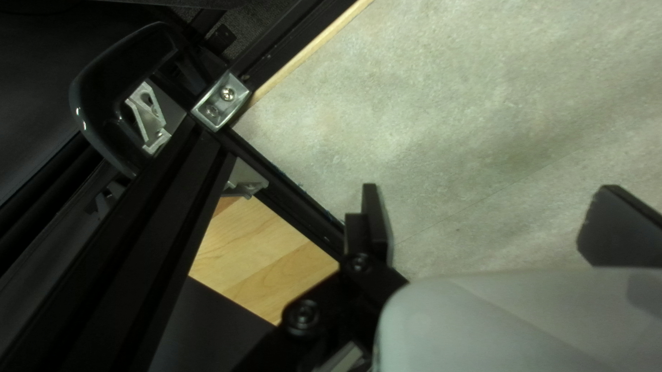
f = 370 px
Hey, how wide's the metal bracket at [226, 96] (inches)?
0.8 inches.
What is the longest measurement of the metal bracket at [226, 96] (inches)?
1.3 inches.
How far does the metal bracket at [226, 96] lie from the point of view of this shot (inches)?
9.0 inches.
